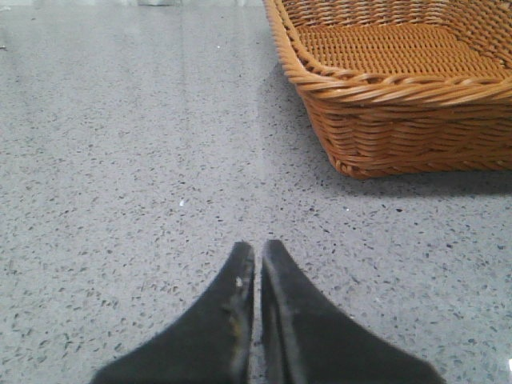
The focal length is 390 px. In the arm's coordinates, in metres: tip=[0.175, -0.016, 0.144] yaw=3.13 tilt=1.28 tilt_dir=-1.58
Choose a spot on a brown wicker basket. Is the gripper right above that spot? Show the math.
Brown wicker basket: pixel (400, 96)
Going straight down, the gripper lands at: (250, 357)
Error right in the picture ≈ 0.060 m
Error up in the picture ≈ 0.081 m
Picture right, in the arm's axes = (cos(yaw), sin(yaw)) = (cos(3.13), sin(3.13)) = (-1.000, 0.012)
Picture up, in the arm's axes = (-sin(yaw), cos(yaw)) = (-0.012, -1.000)
Move = error right × picture right + error up × picture up = 0.060 × (-1.000, 0.012) + 0.081 × (-0.012, -1.000) = (-0.061, -0.080) m
Target = tip + move = (0.175, -0.016) + (-0.061, -0.080) = (0.114, -0.096) m
Distance to move = √((-0.061)² + (-0.080)²) = 0.101 m
Lined up (within 0.02 m)? 0.101 ≥ 0.02, so no
